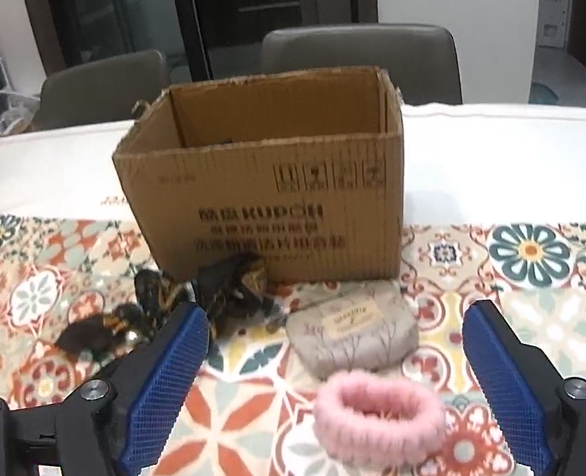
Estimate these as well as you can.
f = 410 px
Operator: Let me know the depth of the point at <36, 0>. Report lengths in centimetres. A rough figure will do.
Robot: 138 centimeters
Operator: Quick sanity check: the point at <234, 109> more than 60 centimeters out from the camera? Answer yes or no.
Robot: No
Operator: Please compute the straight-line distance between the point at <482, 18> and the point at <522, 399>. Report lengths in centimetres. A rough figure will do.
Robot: 147 centimeters
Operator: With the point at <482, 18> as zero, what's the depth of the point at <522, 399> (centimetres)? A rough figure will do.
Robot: -108 centimeters
